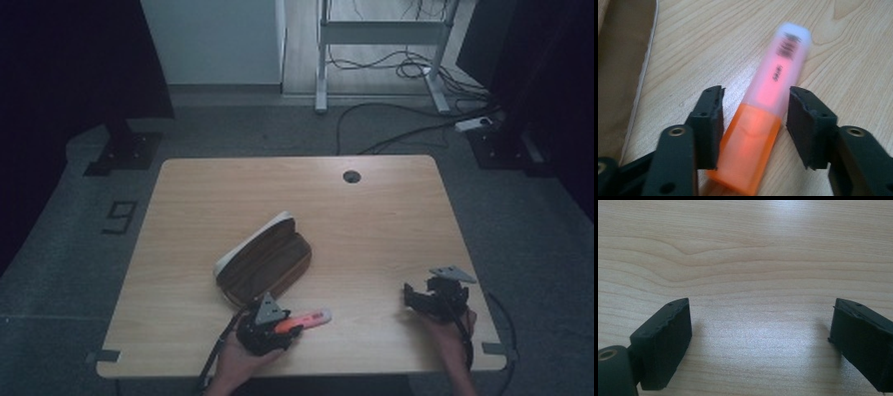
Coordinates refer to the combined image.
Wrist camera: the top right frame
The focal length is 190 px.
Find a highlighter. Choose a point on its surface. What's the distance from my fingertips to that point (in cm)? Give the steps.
Where the fingertips would meet: pixel (752, 96), depth ≈ 10.8 cm
Highlighter: pixel (764, 113), depth ≈ 9.8 cm
Ahead = object depth − fingertip depth = 9.8 − 10.8 = -1.0 cm
Right of the fingertips ≈ 0.6 cm
Down from the fingertips ≈ 0.9 cm
Distance = √(ahead² + right² + down²) = √((-1.0)² + 0.6² + 0.9²) = 1.5 cm
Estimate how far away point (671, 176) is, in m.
0.052
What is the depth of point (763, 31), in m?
0.152
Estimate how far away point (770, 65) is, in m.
0.115
